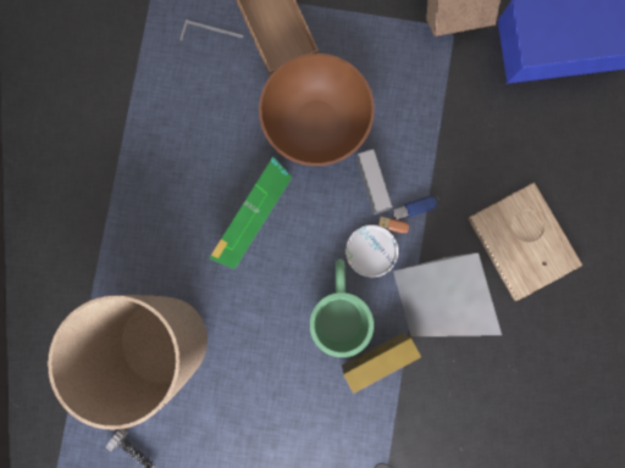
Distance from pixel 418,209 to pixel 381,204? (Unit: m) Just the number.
0.051
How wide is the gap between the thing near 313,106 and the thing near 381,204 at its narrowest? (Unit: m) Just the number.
0.006
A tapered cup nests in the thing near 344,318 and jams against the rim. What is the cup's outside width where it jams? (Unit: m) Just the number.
0.061
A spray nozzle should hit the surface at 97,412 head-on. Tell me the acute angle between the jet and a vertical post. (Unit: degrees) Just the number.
89
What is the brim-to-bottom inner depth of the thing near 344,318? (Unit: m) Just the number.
0.051
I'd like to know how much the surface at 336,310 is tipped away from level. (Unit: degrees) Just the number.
0
